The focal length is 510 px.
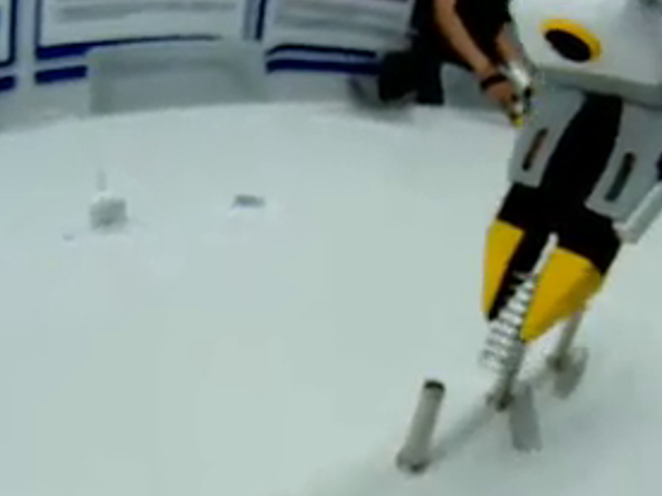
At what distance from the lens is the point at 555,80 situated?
0.23 m

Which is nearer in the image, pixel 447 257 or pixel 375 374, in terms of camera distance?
pixel 375 374

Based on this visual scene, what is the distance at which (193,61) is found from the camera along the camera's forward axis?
1.06m

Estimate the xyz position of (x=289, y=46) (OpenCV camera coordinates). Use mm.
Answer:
(-219, -1001, 2384)

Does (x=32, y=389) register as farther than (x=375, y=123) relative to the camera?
No

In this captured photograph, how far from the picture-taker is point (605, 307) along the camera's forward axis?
46.1 cm

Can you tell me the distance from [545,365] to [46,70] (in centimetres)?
210.4

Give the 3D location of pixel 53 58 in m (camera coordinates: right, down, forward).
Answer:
(-1.129, -0.804, 1.761)

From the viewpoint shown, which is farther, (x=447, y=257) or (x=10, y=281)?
(x=447, y=257)

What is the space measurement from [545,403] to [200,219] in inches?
14.95

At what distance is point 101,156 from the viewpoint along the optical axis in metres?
0.71

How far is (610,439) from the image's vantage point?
0.29 metres

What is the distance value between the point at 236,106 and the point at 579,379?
3.213 ft

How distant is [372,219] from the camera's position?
1.906 feet

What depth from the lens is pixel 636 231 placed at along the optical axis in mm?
196

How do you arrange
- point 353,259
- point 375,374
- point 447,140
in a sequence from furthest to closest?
point 447,140 → point 353,259 → point 375,374

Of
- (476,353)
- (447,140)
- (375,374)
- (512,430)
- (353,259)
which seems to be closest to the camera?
(512,430)

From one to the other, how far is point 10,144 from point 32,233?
0.44 metres

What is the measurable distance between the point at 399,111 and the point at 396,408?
3.221 feet

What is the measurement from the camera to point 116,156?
70.5cm

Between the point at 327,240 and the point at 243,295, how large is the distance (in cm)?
13.8

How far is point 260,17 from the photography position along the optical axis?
2220mm

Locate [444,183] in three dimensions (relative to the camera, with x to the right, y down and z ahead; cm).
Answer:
(17.0, -10.1, 75.6)
